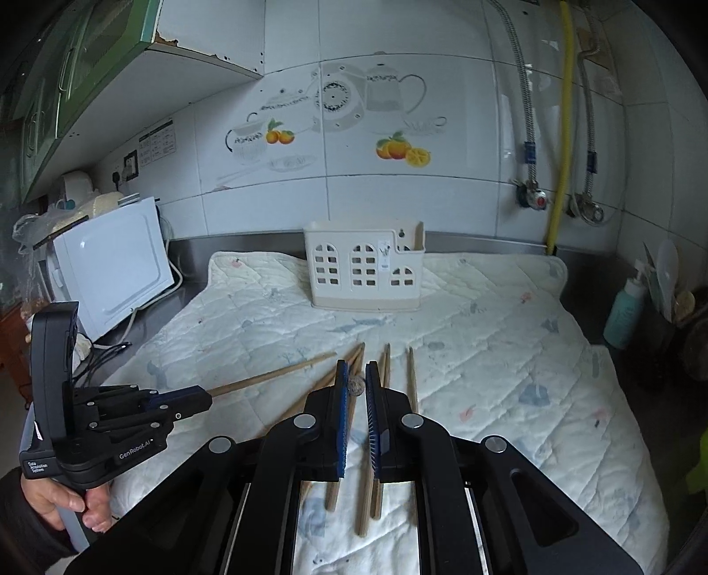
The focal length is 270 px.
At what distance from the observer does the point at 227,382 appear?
31.8 centimetres

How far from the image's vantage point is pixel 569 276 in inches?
16.96

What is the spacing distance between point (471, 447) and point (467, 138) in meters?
0.50

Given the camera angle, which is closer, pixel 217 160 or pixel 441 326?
pixel 441 326

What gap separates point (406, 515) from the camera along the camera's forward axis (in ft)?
0.56

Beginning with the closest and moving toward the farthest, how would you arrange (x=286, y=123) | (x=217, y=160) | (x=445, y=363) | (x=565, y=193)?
(x=445, y=363) < (x=565, y=193) < (x=286, y=123) < (x=217, y=160)

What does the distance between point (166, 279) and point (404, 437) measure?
0.72 metres

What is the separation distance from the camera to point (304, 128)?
45.0 centimetres

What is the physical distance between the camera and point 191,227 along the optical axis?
0.61 m

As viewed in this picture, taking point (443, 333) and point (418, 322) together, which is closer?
point (443, 333)

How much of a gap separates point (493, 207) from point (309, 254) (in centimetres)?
35.2

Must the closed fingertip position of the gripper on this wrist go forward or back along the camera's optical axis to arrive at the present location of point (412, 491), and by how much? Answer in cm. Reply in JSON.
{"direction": "forward", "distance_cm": 6.1}

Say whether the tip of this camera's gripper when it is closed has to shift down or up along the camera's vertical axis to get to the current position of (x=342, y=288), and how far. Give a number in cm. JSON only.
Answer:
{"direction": "up", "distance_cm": 5.7}

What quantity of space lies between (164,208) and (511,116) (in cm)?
86.6

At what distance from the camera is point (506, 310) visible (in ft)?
1.43

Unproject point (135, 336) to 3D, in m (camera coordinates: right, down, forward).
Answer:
(-0.454, 0.075, 0.432)

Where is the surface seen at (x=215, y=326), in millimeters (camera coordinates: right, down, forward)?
(-245, 45, 440)

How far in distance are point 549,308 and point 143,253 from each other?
0.89 metres

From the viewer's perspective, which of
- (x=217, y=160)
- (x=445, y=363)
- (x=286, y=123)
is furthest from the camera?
(x=217, y=160)

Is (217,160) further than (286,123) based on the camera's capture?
Yes

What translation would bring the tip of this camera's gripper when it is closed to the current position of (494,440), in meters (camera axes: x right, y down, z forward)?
(0.037, 0.001, -0.070)

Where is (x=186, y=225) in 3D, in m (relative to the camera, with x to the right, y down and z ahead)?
(-0.446, -0.202, 0.613)

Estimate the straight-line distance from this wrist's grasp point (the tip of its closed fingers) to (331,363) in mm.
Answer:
228

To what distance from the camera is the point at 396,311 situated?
45.9 cm

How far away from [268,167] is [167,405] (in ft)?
1.62

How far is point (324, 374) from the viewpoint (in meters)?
0.33

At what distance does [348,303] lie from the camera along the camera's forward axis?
0.47 metres
